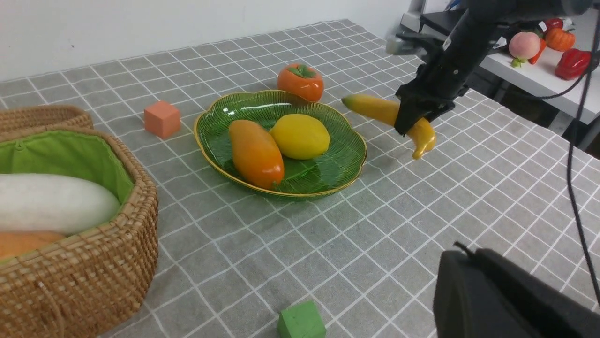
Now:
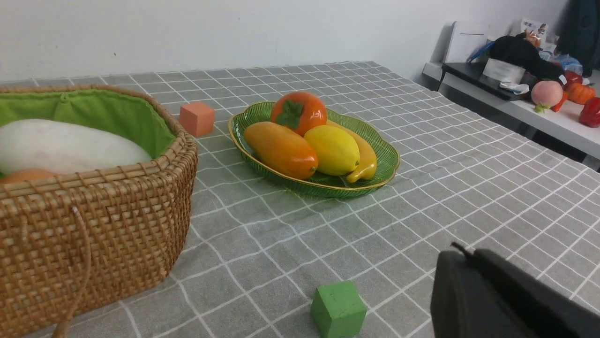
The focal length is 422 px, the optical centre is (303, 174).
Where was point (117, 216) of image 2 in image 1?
[83, 278]
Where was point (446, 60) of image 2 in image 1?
[424, 9]
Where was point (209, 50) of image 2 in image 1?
[172, 31]
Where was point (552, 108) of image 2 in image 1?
[529, 60]
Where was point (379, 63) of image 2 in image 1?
[354, 20]
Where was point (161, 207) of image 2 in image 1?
[125, 261]
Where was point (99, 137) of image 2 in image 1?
[59, 186]
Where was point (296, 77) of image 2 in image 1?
[266, 49]
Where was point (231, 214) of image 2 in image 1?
[201, 229]
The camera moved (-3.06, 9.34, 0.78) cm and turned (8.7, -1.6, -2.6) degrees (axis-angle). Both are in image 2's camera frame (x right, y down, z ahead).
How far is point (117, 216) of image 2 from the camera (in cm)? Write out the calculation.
In image 1: (83, 278)
Lens distortion: small
Corrected for the turn = (83, 278) rotated by (-8.7, 1.6, 2.6) degrees = (81, 337)
Shift in y = 337 - 216 = 121 px
Pixels from centre = 337 - 174 = 163 px
Depth = (focal length · move down - pixels from centre · move ahead) / shift = (422 · 9.34 - 163 · 0.78) / 121 = (3941.48 - 127.14) / 121 = 3814.34 / 121 = 31.5 cm
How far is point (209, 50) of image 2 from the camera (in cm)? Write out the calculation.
In image 1: (172, 31)
Lens distortion: small
Corrected for the turn = (172, 31) rotated by (-8.7, 1.6, 2.6) degrees = (195, 95)
Shift in y = 95 - 50 = 45 px
Pixels from centre = 95 - 174 = -79 px
Depth = (focal length · move down - pixels from centre · move ahead) / shift = (422 · 9.34 - (-79) · 0.78) / 45 = (3941.48 - (-61.62)) / 45 = 4003.1 / 45 = 89.0 cm
